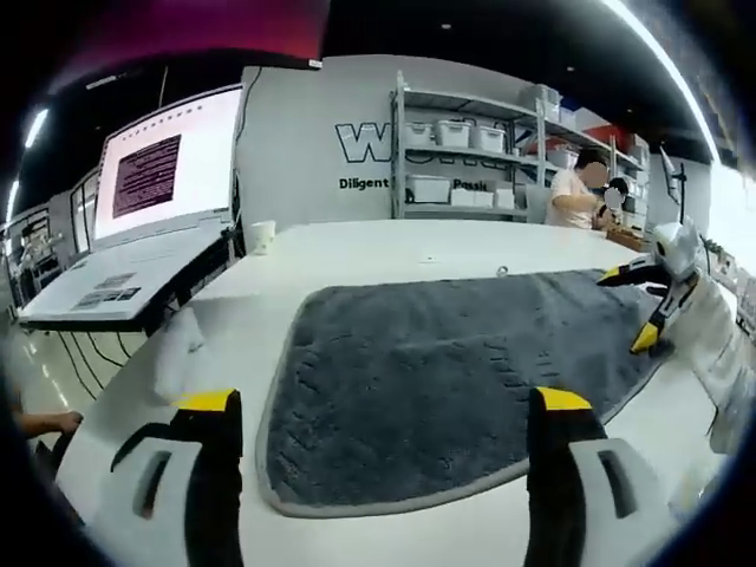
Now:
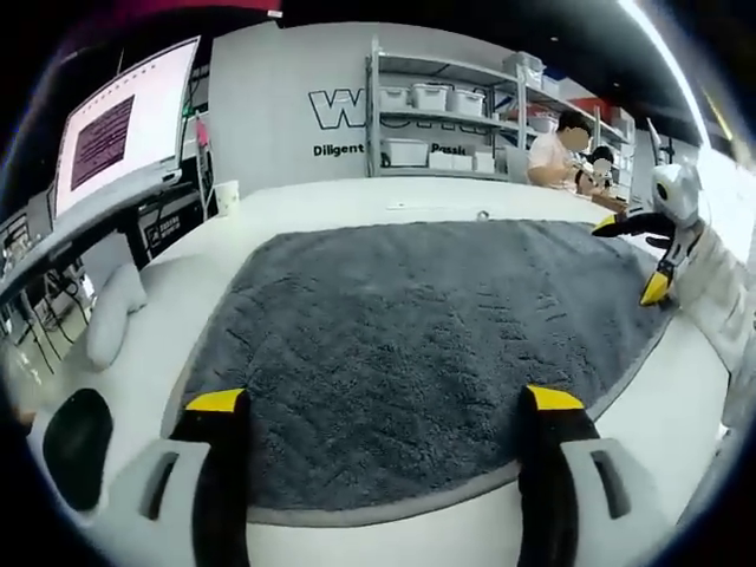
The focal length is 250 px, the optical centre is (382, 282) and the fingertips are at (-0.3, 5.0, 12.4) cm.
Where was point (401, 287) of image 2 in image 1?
[434, 343]
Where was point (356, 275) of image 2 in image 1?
[399, 333]
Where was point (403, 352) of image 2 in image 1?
[436, 396]
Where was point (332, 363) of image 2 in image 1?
[384, 405]
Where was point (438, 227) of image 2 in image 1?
[464, 285]
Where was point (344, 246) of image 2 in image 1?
[386, 304]
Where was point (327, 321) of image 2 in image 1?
[379, 373]
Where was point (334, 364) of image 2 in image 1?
[386, 406]
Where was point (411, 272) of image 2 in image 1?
[442, 329]
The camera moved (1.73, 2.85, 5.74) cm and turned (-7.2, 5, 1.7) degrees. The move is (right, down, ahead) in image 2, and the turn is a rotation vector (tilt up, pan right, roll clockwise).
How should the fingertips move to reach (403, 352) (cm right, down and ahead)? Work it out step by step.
Match in image 1: (436, 396)
Lens distortion: too large to triangulate
Depth by eye ≈ 14.1 cm
Right of the camera ≈ 1.2 cm
Down from the camera ≈ 4.1 cm
From the fingertips = (right, down, depth) - fingertips = (1.2, 4.1, 14.1) - (-0.3, 5.0, 12.4) = (1.5, -0.9, 1.7) cm
Between the fingers? no
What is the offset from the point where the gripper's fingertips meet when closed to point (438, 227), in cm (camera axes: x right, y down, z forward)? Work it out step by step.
Match in image 1: (464, 285)
Lens distortion: too large to triangulate
Depth by eye ≈ 34.3 cm
Right of the camera ≈ 8.0 cm
Down from the camera ≈ -7.8 cm
From the fingertips = (right, down, depth) - fingertips = (8.0, -7.8, 34.3) - (-0.3, 5.0, 12.4) = (8.3, -12.8, 21.9) cm
Between the fingers? no
